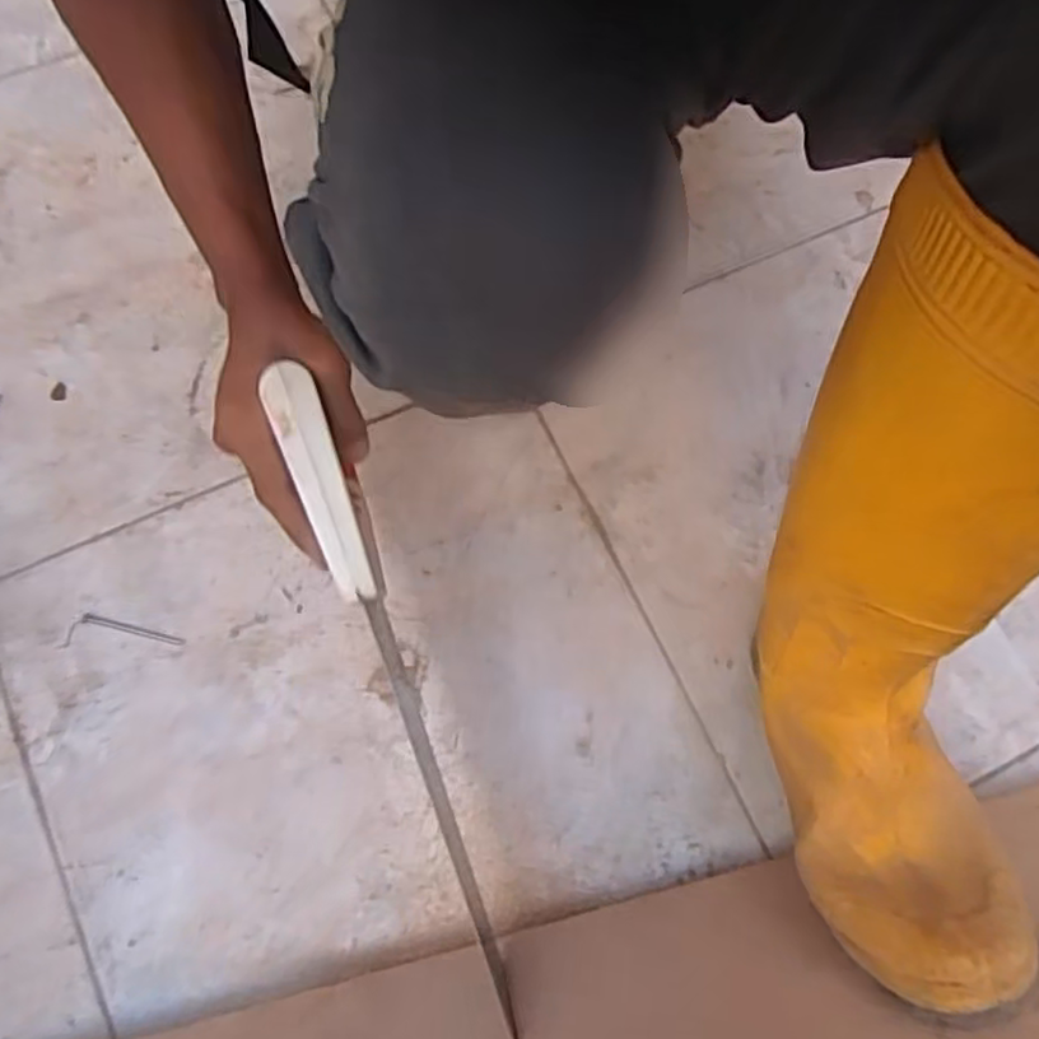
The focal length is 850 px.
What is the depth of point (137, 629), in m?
0.56
